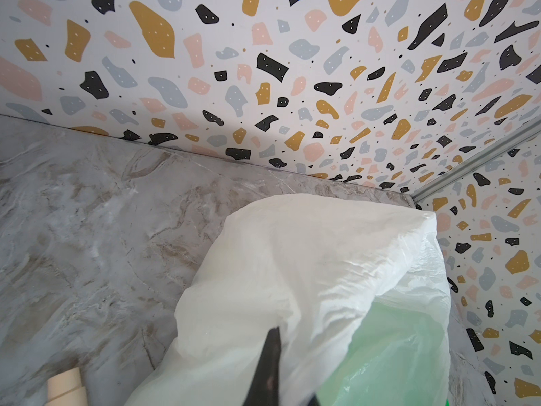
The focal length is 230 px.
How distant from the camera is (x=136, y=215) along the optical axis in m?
0.364

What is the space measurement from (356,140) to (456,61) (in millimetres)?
208

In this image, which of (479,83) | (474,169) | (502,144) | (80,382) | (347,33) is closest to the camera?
(80,382)

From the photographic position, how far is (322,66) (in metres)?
0.360

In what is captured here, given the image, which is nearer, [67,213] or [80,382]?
[80,382]

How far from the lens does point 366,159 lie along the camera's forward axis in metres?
0.582

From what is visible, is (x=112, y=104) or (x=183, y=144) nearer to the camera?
(x=112, y=104)

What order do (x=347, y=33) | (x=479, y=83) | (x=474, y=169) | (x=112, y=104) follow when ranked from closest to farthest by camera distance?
1. (x=347, y=33)
2. (x=112, y=104)
3. (x=479, y=83)
4. (x=474, y=169)

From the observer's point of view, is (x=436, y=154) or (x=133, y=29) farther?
(x=436, y=154)

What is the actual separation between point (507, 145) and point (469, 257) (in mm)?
309

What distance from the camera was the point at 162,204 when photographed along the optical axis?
387 mm

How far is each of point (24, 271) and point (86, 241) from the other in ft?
0.203

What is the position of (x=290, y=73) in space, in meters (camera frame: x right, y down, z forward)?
(0.032, -0.189, 0.363)

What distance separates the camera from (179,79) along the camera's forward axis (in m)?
0.347

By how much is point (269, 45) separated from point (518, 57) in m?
0.455

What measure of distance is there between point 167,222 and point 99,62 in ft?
0.711

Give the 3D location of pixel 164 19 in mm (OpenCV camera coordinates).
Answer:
(-124, -203, 286)

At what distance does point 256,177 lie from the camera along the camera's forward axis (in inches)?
19.49

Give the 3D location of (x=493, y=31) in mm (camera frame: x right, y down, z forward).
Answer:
(355, -256, 348)

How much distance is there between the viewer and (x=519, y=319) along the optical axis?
0.537 metres

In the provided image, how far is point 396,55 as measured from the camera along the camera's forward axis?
362mm

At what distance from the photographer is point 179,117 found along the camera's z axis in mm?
401

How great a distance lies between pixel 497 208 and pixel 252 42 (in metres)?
0.751
